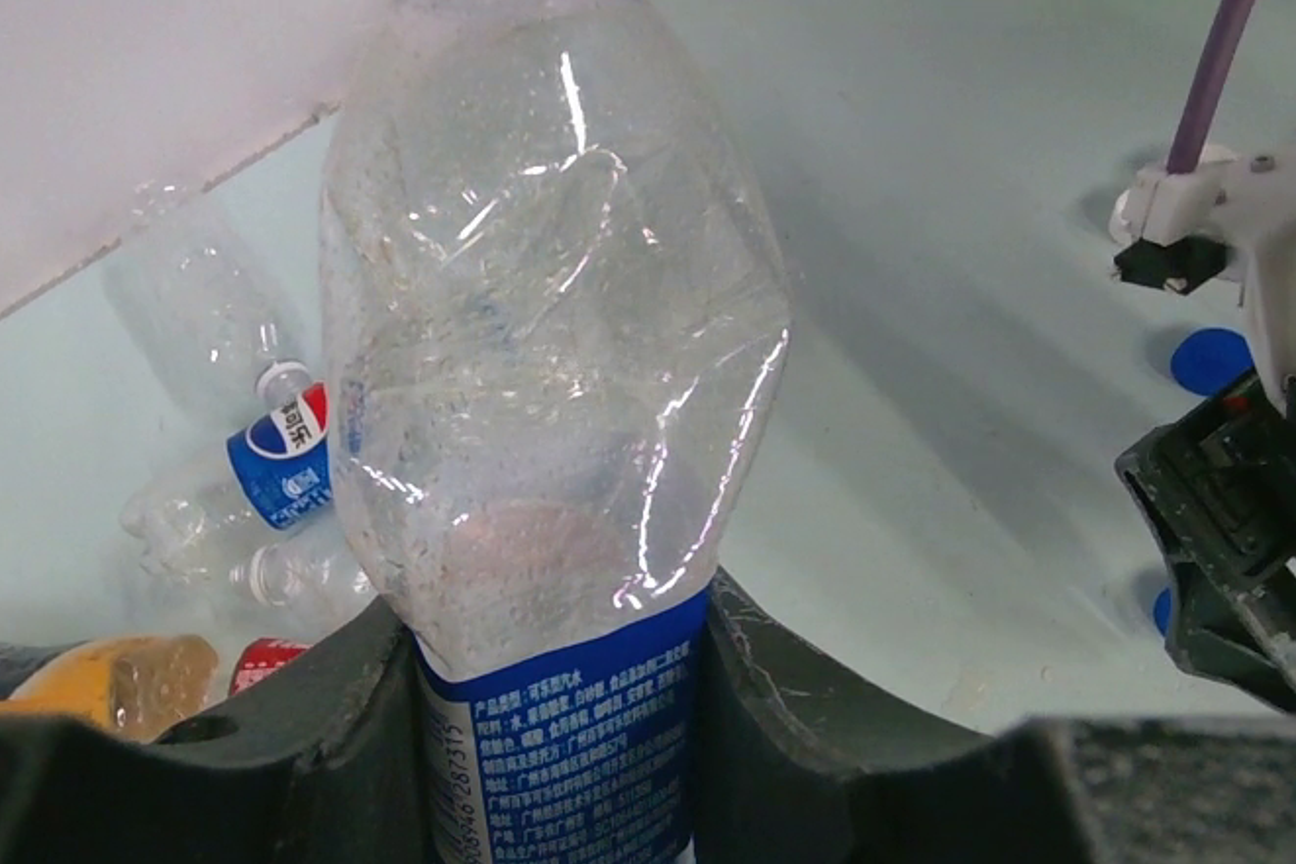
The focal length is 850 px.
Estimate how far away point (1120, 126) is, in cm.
44.6
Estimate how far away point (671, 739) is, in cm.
10.8
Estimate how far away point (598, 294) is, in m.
0.09
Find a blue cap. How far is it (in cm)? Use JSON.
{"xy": [1212, 353], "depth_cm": 37.8}
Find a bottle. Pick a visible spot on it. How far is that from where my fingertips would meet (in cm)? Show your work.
Where the fingertips would meet: at (572, 562), depth ≈ 14.9 cm
Bottle: at (553, 283), depth ≈ 9.0 cm
Ahead = object depth - fingertip depth = 9.0 - 14.9 = -5.9 cm
Right of the fingertips ≈ -0.1 cm
Down from the fingertips ≈ -3.7 cm
Straight-line distance = √(ahead² + right² + down²) = √((-5.9)² + (-0.1)² + (-3.7)²) = 7.0 cm
